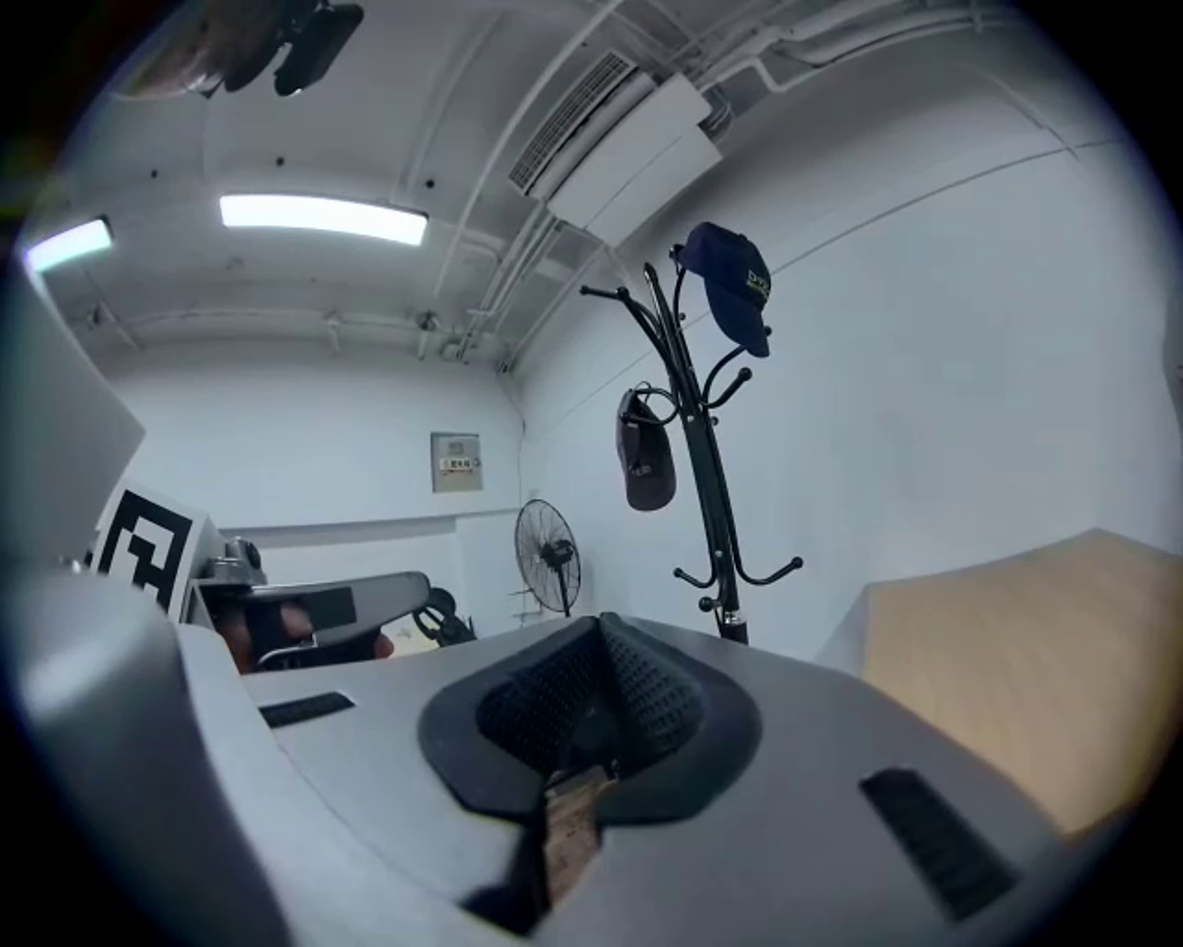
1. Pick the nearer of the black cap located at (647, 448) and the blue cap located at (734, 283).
the blue cap
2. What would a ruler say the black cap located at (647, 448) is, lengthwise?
about 302 mm
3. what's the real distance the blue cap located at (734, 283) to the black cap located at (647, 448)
about 437 mm
